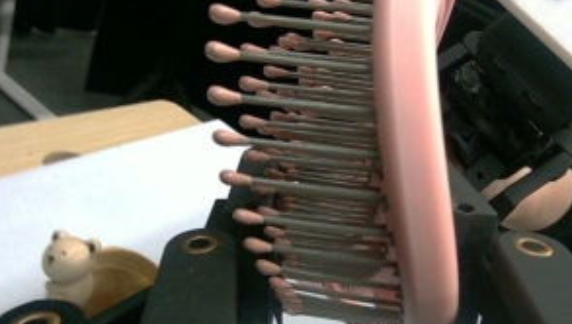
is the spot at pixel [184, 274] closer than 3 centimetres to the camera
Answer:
No.
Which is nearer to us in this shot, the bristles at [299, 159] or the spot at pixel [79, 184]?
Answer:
The bristles at [299, 159].
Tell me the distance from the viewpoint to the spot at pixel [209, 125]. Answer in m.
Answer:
~0.646 metres.
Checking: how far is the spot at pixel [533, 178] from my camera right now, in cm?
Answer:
~16.4 centimetres.
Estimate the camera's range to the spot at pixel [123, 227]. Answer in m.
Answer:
~0.408 metres.
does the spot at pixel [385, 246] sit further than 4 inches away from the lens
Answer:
No.
